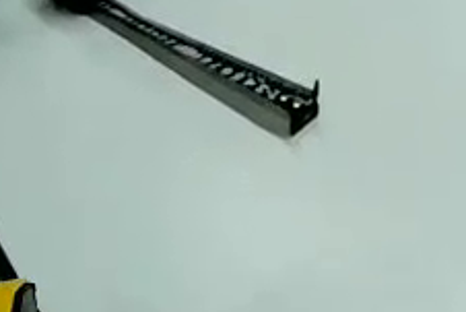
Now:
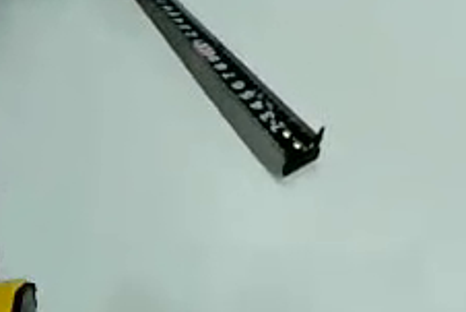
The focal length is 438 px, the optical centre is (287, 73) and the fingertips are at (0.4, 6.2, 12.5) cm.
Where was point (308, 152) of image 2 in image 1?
[309, 108]
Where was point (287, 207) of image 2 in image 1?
[296, 166]
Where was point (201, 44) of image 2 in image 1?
[181, 47]
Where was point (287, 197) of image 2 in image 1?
[296, 155]
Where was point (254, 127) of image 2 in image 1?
[251, 100]
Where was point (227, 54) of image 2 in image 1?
[209, 49]
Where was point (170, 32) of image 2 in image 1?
[148, 45]
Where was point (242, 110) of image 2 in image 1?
[235, 90]
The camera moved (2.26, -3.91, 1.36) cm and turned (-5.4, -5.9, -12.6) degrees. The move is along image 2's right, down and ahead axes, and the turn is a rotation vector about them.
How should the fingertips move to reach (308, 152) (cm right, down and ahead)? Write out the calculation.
Same point in image 1: (309, 108)
Lens distortion: small
Without the rotation = (309, 108) rotated by (5.4, 5.9, 12.6) degrees = (350, 76)
Shift in y = 76 - 152 = -76 px
Pixels from centre = 76 - 73 = 3 px
Depth = (focal length · move down - pixels from centre · move ahead) / shift = (438 · (-3.91) - 3 · 1.36) / (-76) = (-1712.58 - 4.08) / (-76) = -1716.66 / (-76) = 22.6 cm
Right of the camera = (x - centre x) · depth / focal length = (308 - 287) · 22.6 / 438 = 1.1 cm
Down from the camera = (y - centre y) · depth / focal length = (152 - 73) · 22.6 / 438 = 4.1 cm
From the fingertips = (right, down, depth) - fingertips = (1.1, 4.1, 22.6) - (0.4, 6.2, 12.5) = (0.7, -2.1, 10.1) cm
Between the fingers? no
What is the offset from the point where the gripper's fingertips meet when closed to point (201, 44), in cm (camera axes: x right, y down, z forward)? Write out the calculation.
Same point in image 1: (181, 47)
Lens distortion: small
Without the rotation = (181, 47) rotated by (5.4, 5.9, 12.6) degrees = (239, -11)
Shift in y = -11 - 44 = -55 px
Pixels from centre = -11 - 73 = -84 px
Depth = (focal length · move down - pixels from centre · move ahead) / shift = (438 · (-3.91) - (-84) · 1.36) / (-55) = (-1712.58 - (-114.24)) / (-55) = -1598.34 / (-55) = 29.1 cm
Right of the camera = (x - centre x) · depth / focal length = (201 - 287) · 29.1 / 438 = -5.7 cm
Down from the camera = (y - centre y) · depth / focal length = (44 - 73) · 29.1 / 438 = -1.9 cm
From the fingertips = (right, down, depth) - fingertips = (-5.7, -1.9, 29.1) - (0.4, 6.2, 12.5) = (-6.1, -8.1, 16.6) cm
Between the fingers? no
